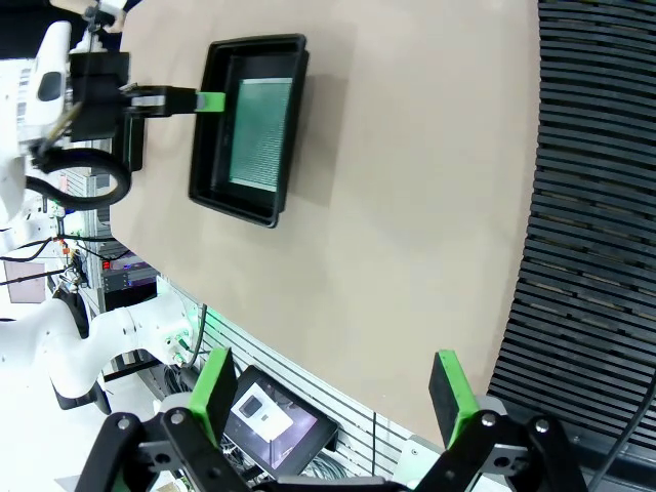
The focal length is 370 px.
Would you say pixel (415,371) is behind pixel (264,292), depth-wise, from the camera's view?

No.

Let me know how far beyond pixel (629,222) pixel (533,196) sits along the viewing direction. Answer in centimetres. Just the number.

4.4

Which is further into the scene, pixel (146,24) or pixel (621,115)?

pixel (146,24)

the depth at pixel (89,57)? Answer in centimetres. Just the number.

25.1

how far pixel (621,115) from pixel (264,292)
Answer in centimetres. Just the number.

41.8

